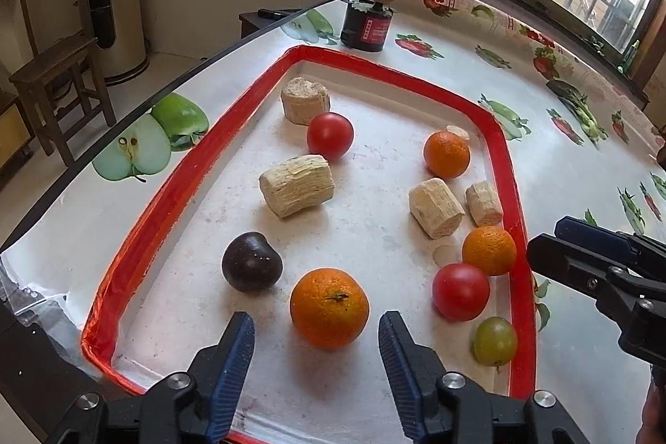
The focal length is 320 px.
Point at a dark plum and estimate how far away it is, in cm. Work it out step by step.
Pixel: (251, 261)
Endpoints: (231, 241), (269, 288)
Size in pixels = √((269 - 231)² + (288 - 241)²) = 60 px
True size ≈ 2.7 cm
Distance = focal length × true size / size in pixels = 320 × 2.7 / 60 = 14.4 cm
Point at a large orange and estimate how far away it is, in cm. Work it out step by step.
Pixel: (329, 308)
Endpoints: (299, 280), (356, 337)
Size in pixels = √((356 - 299)² + (337 - 280)²) = 81 px
True size ≈ 3.5 cm
Distance = focal length × true size / size in pixels = 320 × 3.5 / 81 = 13.8 cm
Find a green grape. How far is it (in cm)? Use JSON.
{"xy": [494, 340], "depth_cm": 14.4}
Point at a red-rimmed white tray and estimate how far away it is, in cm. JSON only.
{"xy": [145, 229], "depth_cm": 13.4}
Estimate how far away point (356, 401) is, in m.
0.14
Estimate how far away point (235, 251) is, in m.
0.14
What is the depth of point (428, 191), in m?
0.19
